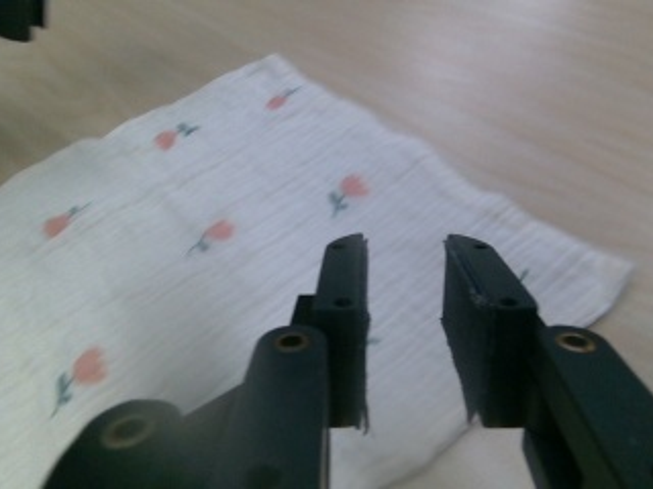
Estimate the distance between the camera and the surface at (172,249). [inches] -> 9.4 inches.
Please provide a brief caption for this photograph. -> Open gripper above a flower-patterned cloth
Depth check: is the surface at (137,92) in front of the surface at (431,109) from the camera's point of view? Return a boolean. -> False
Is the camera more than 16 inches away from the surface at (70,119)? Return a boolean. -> False
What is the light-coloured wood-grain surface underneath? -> The wood-grain surface is underneath a white cloth with a floral print.
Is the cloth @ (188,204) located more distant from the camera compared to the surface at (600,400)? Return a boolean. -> True
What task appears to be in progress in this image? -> A gripper appears to be positioned over a piece of fabric, possibly to grasp or fold it.
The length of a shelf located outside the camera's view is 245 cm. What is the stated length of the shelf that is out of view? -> 245 cm
